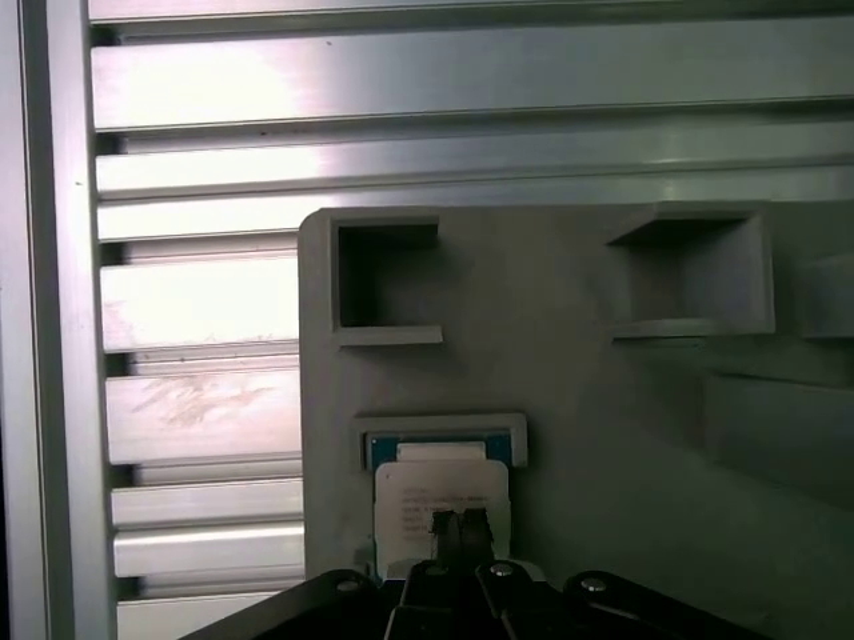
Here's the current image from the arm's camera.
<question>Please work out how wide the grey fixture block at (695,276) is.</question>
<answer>1.9 inches</answer>
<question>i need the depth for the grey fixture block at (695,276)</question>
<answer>7.0 inches</answer>
